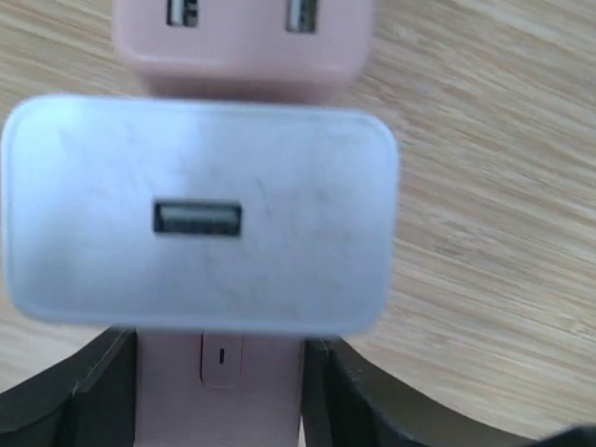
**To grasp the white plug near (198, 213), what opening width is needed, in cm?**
3.3 centimeters

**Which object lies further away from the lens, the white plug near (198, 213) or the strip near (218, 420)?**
the strip

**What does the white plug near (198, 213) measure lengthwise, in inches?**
2.2 inches

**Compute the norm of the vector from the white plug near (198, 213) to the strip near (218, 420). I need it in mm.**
70 millimeters

